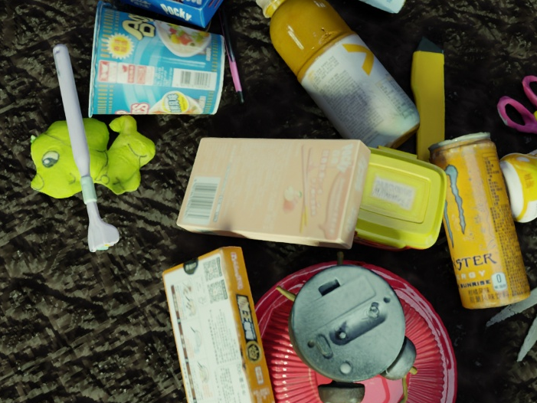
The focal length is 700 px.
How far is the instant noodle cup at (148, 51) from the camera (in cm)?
60.9
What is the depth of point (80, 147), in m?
0.58
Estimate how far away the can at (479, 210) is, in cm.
60.9
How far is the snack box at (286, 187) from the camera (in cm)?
57.8
